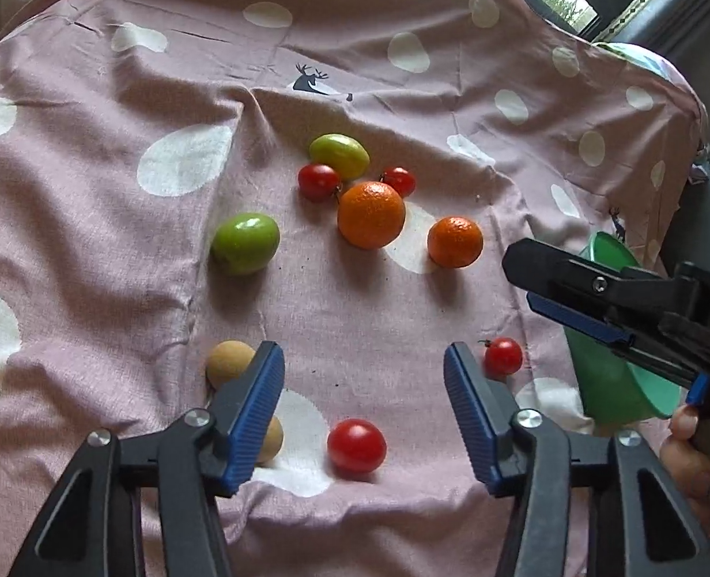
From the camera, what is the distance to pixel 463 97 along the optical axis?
417 millimetres

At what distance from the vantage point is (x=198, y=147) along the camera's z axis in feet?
0.642

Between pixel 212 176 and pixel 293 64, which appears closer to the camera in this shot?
pixel 212 176

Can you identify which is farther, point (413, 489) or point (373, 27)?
point (373, 27)

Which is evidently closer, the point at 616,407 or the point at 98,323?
the point at 98,323

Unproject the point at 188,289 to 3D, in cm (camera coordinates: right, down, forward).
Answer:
(-7.7, 0.1, 15.1)

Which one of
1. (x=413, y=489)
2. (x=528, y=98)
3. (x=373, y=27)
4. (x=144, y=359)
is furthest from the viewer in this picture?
(x=528, y=98)

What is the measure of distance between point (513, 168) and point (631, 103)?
40.9 cm

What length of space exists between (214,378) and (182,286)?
45 millimetres

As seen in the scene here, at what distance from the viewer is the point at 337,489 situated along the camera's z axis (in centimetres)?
14.7

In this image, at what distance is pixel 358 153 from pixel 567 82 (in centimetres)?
52.8

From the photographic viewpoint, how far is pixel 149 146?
0.637 ft

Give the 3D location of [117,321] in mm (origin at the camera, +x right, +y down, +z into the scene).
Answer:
(-114, 18, 143)

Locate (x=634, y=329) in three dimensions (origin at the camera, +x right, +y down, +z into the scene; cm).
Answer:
(7.9, 1.4, 7.7)

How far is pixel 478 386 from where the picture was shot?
9.2 cm

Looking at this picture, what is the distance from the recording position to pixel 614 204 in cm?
52.6

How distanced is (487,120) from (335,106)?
0.287 metres

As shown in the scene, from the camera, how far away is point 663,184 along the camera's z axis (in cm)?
51.0

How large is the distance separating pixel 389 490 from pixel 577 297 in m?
0.122

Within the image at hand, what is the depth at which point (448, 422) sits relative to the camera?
0.213m

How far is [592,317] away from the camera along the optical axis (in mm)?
93

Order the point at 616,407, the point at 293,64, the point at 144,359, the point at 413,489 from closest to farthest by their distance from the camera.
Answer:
the point at 144,359, the point at 413,489, the point at 616,407, the point at 293,64

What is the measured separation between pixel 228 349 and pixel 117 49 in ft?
0.966
